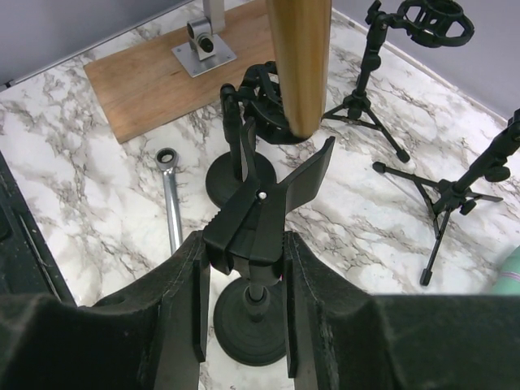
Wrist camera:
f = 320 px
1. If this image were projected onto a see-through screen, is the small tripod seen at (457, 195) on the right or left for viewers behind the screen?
left
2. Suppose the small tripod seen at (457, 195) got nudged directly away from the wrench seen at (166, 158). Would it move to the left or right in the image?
right
